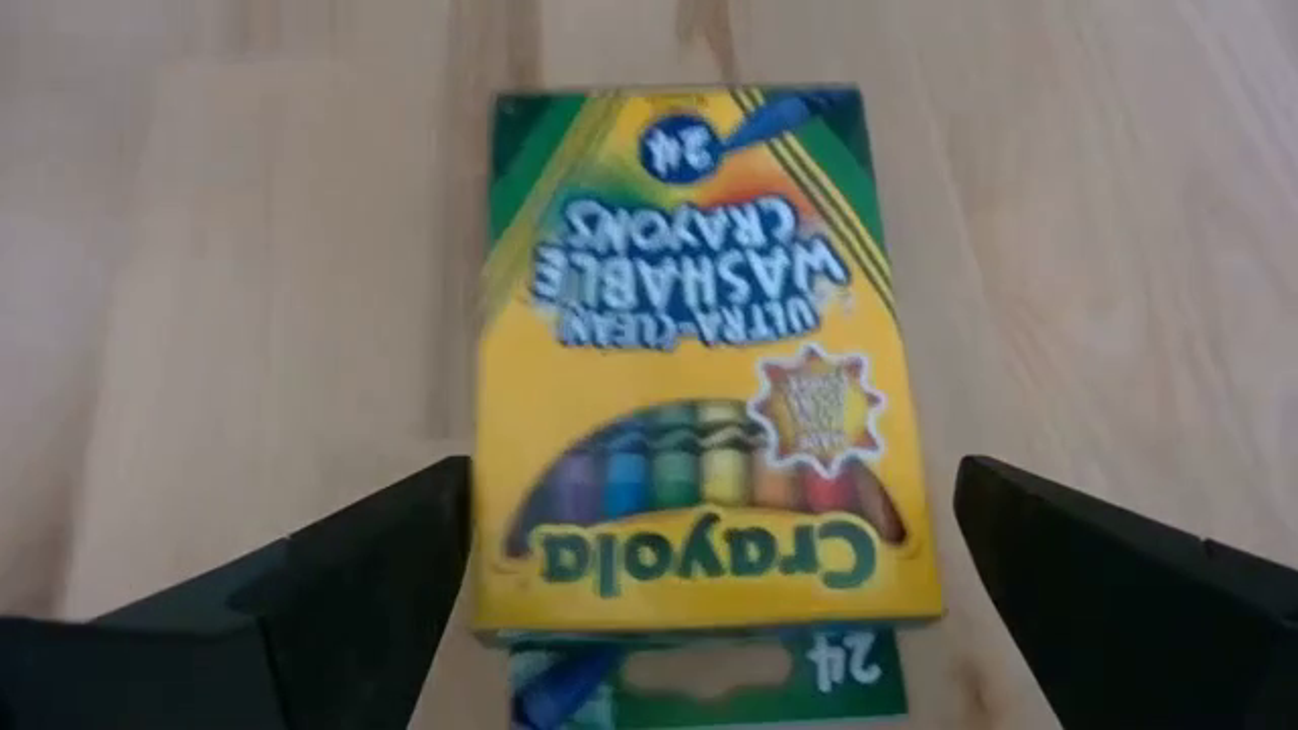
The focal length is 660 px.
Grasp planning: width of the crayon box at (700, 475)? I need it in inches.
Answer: 2.7 in
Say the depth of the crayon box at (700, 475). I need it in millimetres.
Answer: 102 mm
